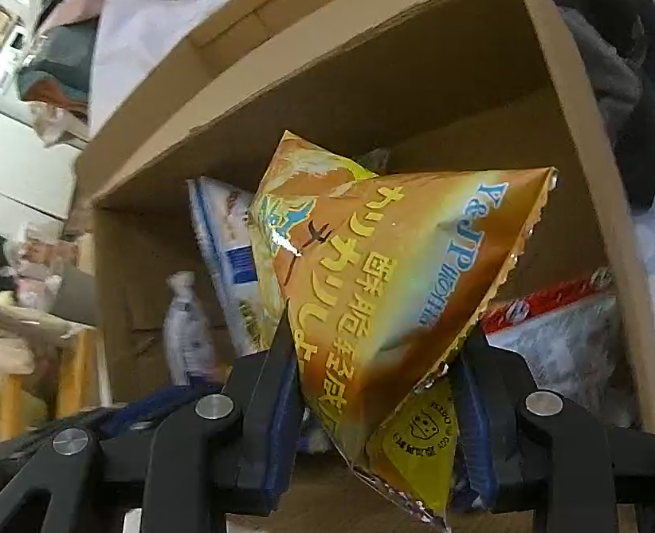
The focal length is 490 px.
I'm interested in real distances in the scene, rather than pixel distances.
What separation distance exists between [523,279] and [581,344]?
7.4 centimetres

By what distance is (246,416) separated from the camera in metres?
0.09

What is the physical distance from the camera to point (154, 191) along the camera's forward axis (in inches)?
11.04

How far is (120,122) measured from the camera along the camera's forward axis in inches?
12.58

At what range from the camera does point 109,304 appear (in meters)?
0.29

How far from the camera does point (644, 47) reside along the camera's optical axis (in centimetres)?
19.1

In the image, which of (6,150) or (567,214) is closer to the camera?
(567,214)

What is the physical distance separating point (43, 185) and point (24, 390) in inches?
50.14

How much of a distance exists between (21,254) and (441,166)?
2.37 metres

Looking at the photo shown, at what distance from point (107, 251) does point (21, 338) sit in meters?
1.40

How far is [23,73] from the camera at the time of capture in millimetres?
499

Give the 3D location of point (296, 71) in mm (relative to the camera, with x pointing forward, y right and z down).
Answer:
(176, -13, -73)

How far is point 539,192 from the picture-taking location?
0.272 ft

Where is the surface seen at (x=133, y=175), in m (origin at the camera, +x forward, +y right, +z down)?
(0.255, -0.109, -0.047)

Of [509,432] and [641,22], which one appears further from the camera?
[641,22]

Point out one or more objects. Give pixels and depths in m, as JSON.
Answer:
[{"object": "orange bag", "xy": [390, 294], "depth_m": 0.092}]

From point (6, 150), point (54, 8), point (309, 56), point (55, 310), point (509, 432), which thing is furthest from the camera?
point (6, 150)

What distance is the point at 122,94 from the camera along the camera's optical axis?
0.52 metres
